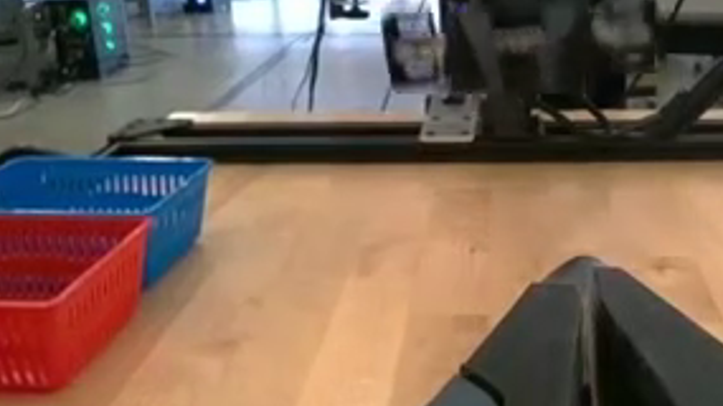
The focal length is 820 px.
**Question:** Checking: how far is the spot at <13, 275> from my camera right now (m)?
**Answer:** 0.547 m.

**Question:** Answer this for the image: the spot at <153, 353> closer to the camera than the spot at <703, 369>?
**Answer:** No.

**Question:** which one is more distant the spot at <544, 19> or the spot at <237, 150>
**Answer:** The spot at <237, 150>.

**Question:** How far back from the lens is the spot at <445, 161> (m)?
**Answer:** 0.760 m.

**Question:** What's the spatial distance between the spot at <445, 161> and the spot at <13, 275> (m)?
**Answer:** 0.368 m.

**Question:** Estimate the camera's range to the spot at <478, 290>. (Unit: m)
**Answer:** 0.522 m.

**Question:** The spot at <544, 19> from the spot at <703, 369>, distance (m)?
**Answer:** 0.471 m.

